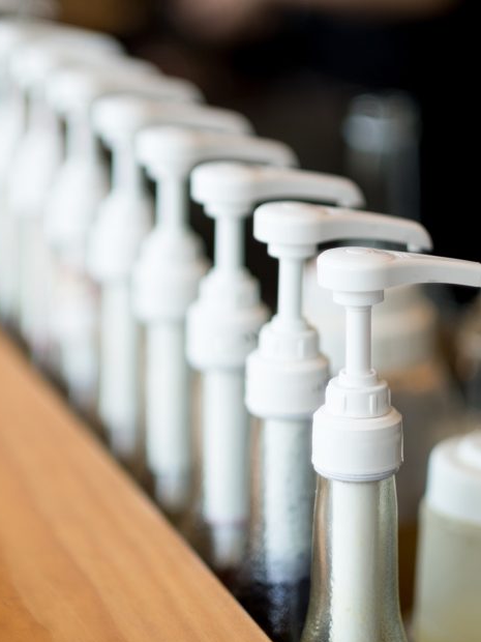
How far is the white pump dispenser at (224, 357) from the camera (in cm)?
55.5
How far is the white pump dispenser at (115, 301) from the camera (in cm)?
68.9
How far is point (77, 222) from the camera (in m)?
0.750
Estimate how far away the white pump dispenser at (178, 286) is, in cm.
62.5
